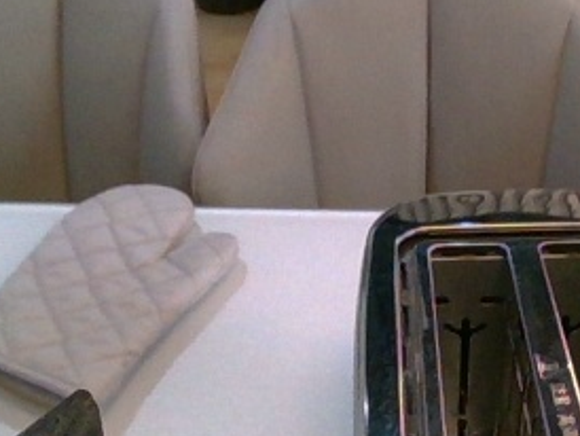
the spot at 329,214 camera depth: 818 millimetres
the spot at 386,223 observed depth: 430 millimetres
measured depth of the spot at 390,49: 913 millimetres
closer one (the spot at 225,411, the spot at 405,66): The spot at 225,411
depth at the spot at 307,149: 925 millimetres
